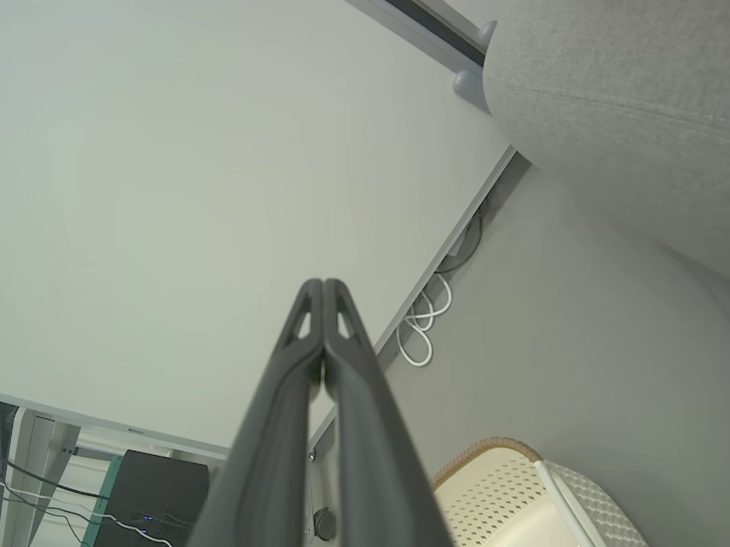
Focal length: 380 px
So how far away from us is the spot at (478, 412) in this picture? around 25.7 inches
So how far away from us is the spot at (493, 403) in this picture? around 25.0 inches
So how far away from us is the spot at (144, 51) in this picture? around 19.7 inches
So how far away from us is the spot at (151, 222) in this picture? around 24.1 inches
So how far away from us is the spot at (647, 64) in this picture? around 8.1 inches
